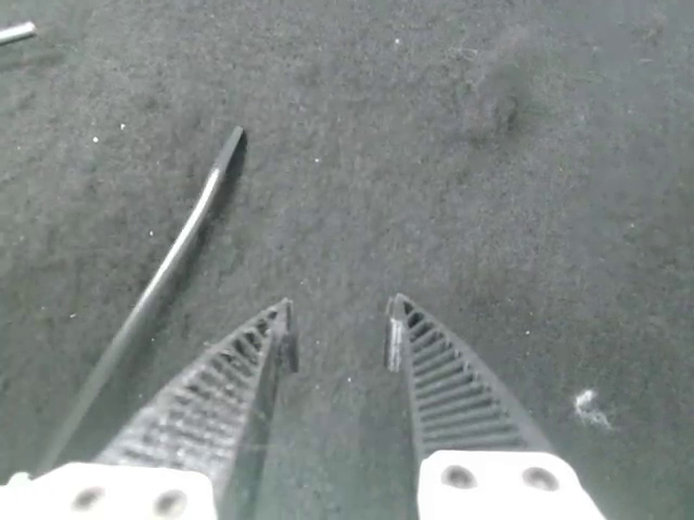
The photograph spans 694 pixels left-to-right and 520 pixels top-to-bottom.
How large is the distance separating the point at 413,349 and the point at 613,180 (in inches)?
4.23

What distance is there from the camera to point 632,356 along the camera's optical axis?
0.156m

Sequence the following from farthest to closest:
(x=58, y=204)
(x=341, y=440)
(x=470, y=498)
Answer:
(x=58, y=204) → (x=341, y=440) → (x=470, y=498)

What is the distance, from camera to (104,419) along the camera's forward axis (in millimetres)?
161

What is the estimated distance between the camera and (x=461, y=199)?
6.78 inches

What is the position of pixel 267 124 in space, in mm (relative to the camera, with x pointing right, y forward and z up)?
(-28, 185, 48)

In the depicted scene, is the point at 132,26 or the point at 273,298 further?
the point at 132,26

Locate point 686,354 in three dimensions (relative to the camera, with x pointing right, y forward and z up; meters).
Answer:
(0.109, 0.155, -0.032)

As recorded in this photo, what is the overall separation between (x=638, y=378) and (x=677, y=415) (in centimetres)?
1.5

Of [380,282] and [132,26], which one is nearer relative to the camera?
[380,282]

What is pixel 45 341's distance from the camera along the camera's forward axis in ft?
0.554

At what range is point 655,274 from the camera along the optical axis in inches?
6.36

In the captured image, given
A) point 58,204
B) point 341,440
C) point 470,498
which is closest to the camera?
point 470,498

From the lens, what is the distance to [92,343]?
0.168 m

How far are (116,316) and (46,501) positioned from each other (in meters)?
0.106

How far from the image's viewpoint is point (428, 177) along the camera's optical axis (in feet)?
0.575

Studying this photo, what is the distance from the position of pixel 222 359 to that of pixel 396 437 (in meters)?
0.074

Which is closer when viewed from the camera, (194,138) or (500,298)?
(500,298)

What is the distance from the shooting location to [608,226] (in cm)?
16.6

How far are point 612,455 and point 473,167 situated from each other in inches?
3.99

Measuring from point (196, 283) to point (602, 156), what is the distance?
0.485 ft

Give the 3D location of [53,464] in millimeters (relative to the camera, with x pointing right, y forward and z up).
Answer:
(-93, 159, -68)

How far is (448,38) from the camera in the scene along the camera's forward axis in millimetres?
189
